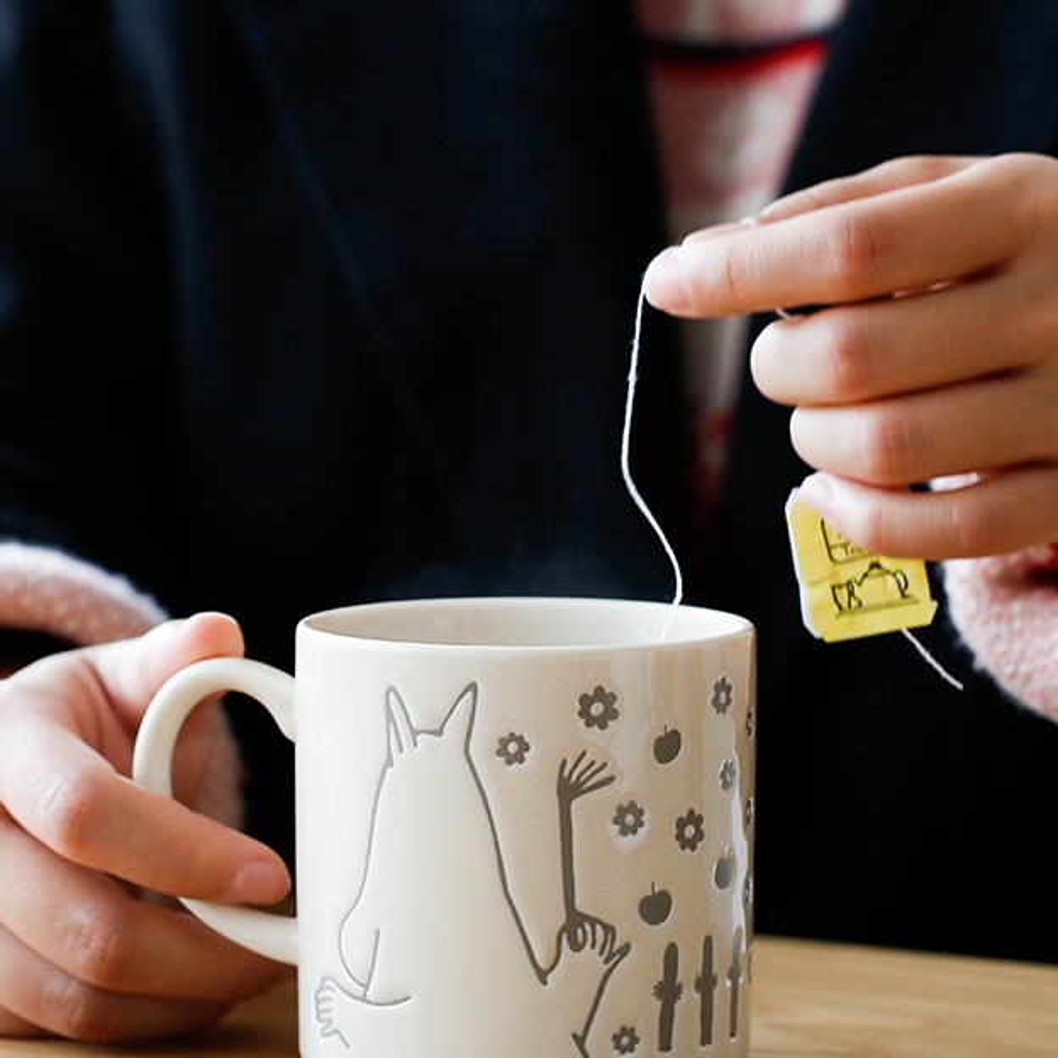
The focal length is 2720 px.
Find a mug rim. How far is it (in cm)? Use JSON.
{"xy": [538, 606], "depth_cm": 54.9}
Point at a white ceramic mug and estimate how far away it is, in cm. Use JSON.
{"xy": [511, 848], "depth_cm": 48.6}
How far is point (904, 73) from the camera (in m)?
0.75
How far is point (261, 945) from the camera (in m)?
0.53
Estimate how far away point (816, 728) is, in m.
0.81
